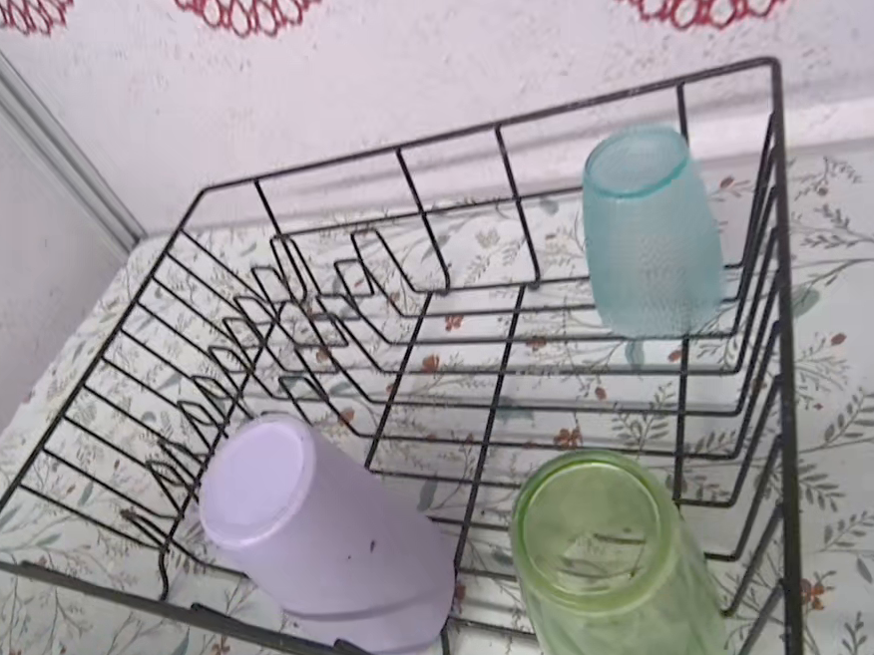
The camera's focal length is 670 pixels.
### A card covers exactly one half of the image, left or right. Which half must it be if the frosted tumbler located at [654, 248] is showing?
Left.

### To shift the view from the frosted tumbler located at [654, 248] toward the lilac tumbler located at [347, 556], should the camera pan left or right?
Left.

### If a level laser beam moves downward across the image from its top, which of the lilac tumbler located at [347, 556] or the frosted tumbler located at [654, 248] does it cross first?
The frosted tumbler.

